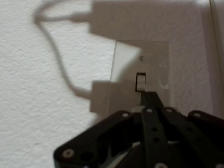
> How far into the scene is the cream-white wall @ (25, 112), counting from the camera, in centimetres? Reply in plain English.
The z-distance from the camera to the cream-white wall @ (25, 112) is 19.1 cm.
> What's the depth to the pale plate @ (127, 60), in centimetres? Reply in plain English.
From the viewpoint of this photo, the pale plate @ (127, 60) is 20.0 cm away.
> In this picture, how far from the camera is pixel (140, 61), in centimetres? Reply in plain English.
The camera sees pixel (140, 61) at a depth of 19.8 cm.
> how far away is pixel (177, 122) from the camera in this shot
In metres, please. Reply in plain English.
The distance from the camera to pixel (177, 122) is 0.106 m.
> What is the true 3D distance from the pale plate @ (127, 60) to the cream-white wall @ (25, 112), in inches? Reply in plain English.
The pale plate @ (127, 60) and the cream-white wall @ (25, 112) sit about 5.0 in from each other.
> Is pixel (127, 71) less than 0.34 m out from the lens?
yep
